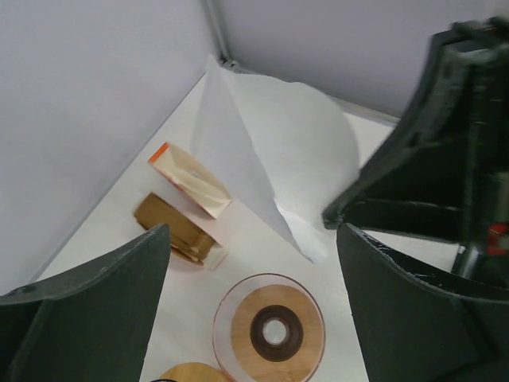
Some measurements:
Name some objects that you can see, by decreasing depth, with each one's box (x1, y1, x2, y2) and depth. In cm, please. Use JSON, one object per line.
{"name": "brown cardboard box", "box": [134, 193, 225, 269], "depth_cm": 56.6}
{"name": "tape roll", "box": [213, 274, 325, 382], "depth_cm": 40.1}
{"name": "round wooden disc", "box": [231, 284, 324, 382], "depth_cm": 40.0}

